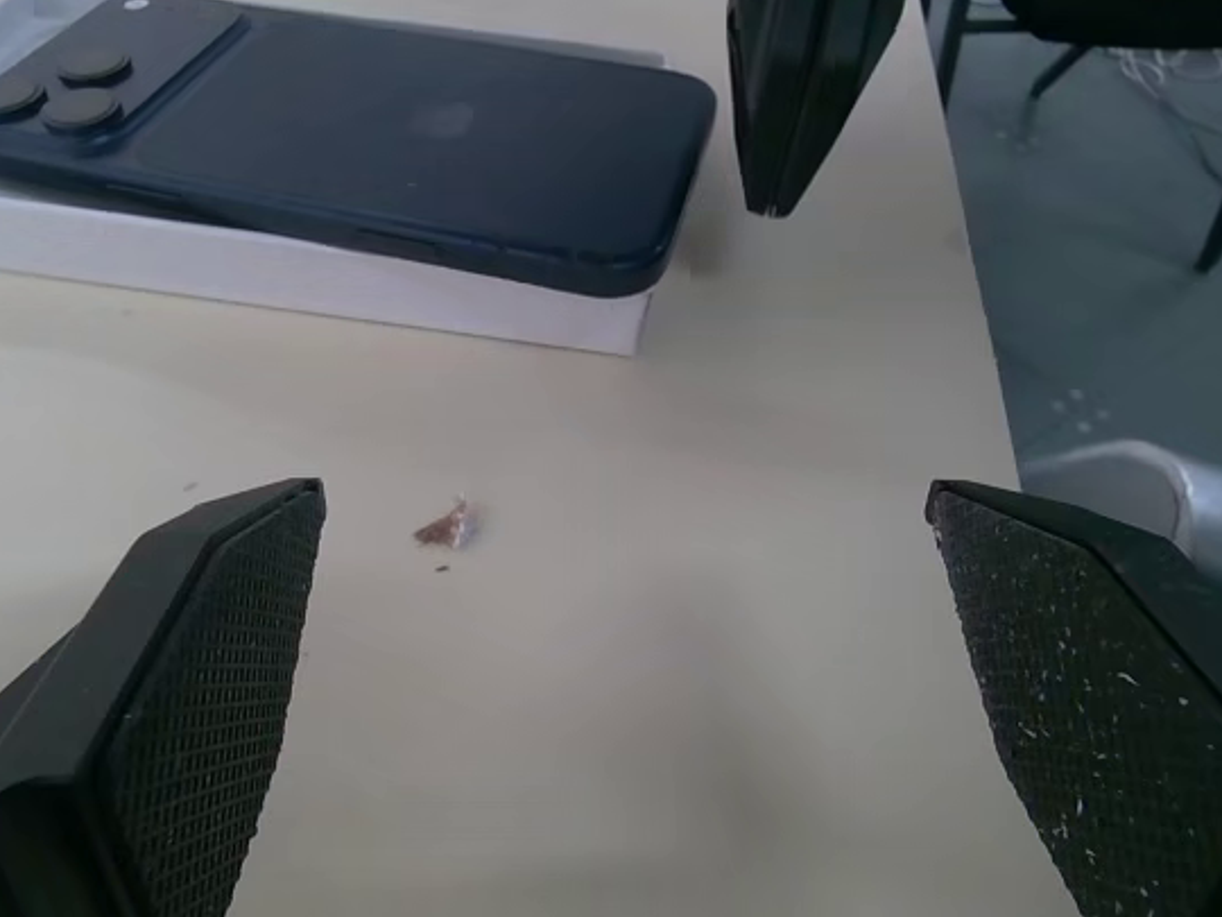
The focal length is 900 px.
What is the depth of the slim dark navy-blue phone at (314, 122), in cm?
20.4
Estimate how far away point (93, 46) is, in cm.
20.3
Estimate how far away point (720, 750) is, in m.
0.133
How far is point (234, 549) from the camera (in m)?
0.075
